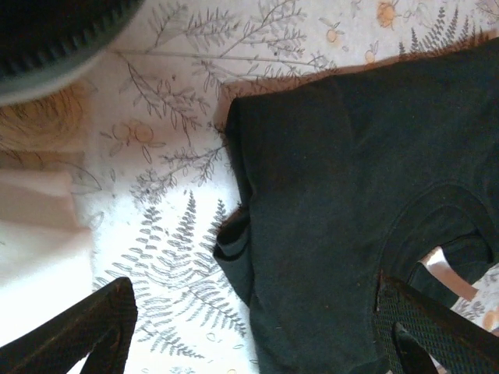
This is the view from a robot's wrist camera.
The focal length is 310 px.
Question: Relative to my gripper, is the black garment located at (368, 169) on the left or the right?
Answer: Right, I think.

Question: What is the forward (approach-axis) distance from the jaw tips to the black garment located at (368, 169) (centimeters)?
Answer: 13 centimeters in the pointing direction.

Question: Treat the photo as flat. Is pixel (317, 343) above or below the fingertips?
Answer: In the photo, pixel (317, 343) is below the fingertips.

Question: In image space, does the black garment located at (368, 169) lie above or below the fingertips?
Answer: In the frame, the black garment located at (368, 169) is above the fingertips.

